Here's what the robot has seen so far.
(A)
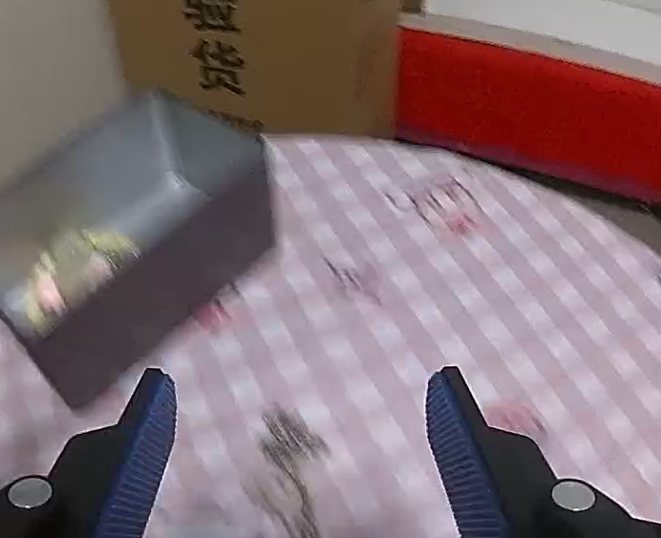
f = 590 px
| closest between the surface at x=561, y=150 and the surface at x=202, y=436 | surface at x=202, y=436 |
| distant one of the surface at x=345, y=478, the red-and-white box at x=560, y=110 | red-and-white box at x=560, y=110 |
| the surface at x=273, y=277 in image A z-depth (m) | 0.306 |
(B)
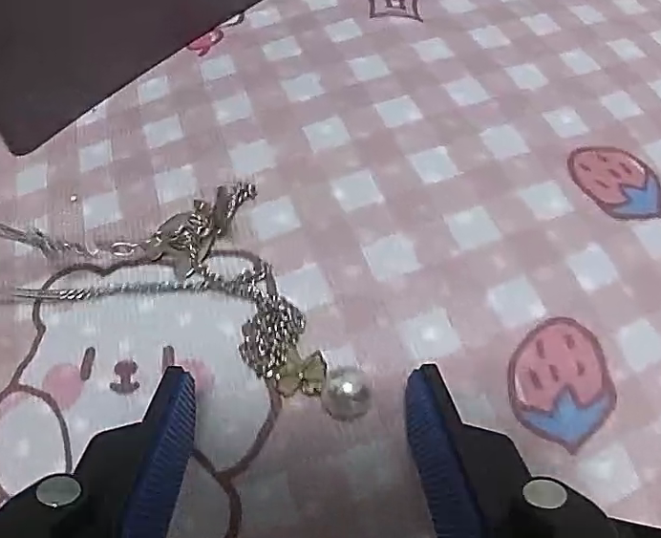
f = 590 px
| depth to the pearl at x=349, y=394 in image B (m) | 0.132 |
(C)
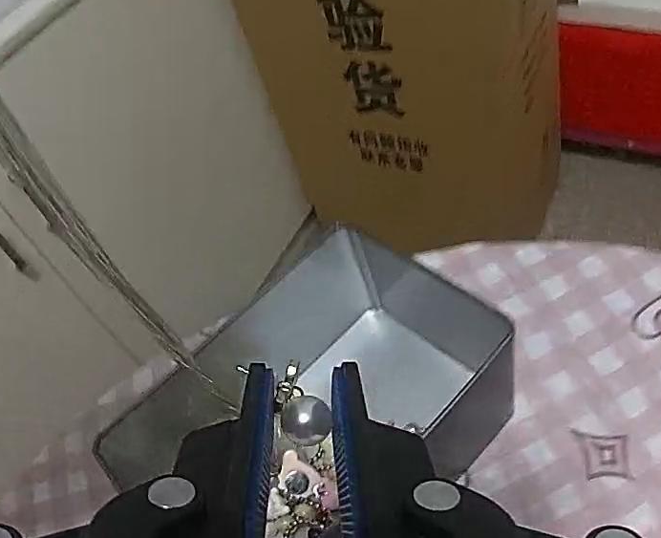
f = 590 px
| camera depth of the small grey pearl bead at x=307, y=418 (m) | 0.133 |
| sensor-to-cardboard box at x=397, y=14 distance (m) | 0.753 |
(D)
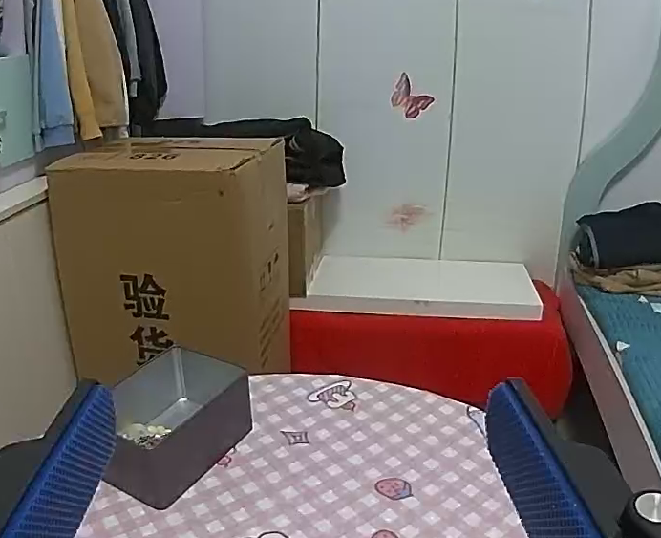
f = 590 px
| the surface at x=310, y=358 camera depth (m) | 1.589 |
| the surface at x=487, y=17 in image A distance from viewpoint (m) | 1.154 |
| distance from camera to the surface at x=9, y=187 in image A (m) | 0.258 |
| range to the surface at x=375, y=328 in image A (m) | 0.285 |
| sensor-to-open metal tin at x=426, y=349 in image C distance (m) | 0.278 |
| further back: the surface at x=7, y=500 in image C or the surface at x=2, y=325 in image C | surface at x=2, y=325 in image C |
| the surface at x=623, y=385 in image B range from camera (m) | 0.126 |
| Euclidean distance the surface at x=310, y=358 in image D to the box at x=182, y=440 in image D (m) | 1.137 |
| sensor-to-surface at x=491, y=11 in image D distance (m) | 1.522 |
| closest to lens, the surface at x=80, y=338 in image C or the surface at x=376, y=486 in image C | surface at x=376, y=486 in image C |
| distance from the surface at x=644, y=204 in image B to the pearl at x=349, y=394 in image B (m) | 0.100 |
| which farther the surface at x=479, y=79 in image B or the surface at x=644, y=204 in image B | surface at x=479, y=79 in image B |
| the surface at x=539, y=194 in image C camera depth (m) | 1.066 |
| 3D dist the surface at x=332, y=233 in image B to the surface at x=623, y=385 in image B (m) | 0.084 |
